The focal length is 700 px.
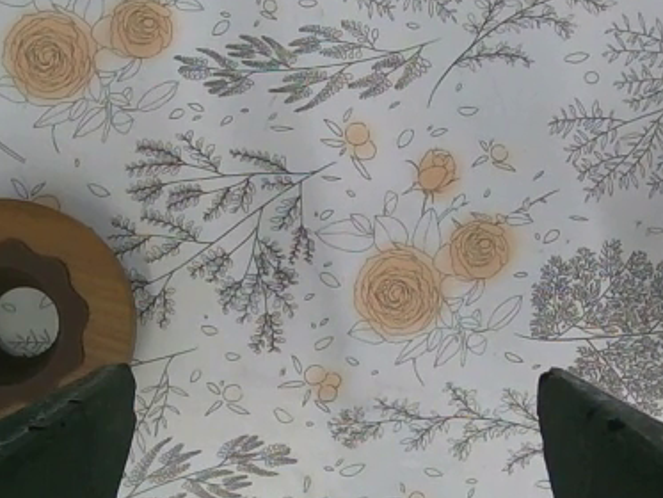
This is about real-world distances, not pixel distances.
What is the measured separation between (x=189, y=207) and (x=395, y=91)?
0.104m

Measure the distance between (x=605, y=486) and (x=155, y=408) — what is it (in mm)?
227

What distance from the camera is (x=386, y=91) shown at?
0.310 metres

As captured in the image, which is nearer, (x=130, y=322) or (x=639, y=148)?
(x=130, y=322)

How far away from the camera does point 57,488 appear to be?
0.354 feet

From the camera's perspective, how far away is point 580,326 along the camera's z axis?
31.0 centimetres

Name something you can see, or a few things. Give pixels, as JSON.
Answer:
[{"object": "wooden ring", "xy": [0, 319]}]

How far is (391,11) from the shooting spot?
0.313m

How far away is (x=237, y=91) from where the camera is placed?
307mm

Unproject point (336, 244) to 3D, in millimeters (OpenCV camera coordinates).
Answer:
(2, -2, 306)

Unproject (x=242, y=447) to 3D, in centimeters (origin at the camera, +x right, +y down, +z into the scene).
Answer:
(-3.9, 8.7, 29.9)

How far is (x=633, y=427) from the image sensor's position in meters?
0.103

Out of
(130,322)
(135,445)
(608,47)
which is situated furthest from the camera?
(608,47)

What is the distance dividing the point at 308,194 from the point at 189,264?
0.060m

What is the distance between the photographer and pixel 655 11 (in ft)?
1.047

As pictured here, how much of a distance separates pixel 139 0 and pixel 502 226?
0.187m

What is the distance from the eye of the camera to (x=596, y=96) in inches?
12.43

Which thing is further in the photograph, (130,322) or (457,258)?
(457,258)
